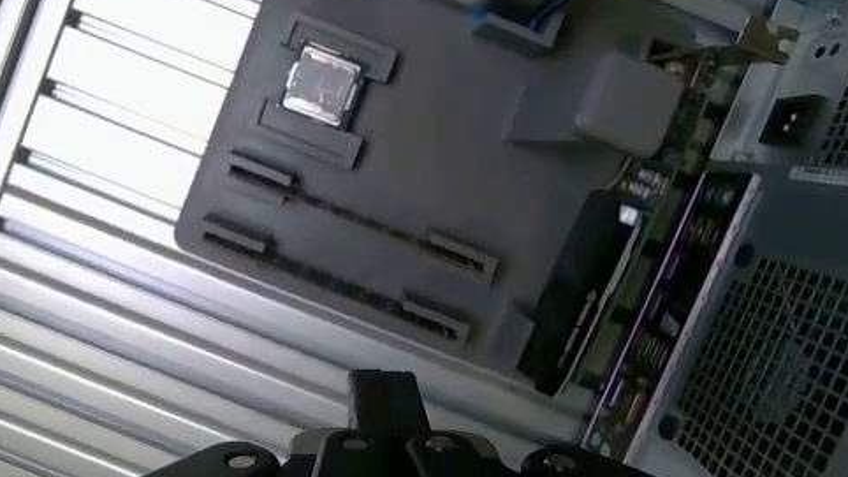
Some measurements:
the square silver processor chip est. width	35 millimeters
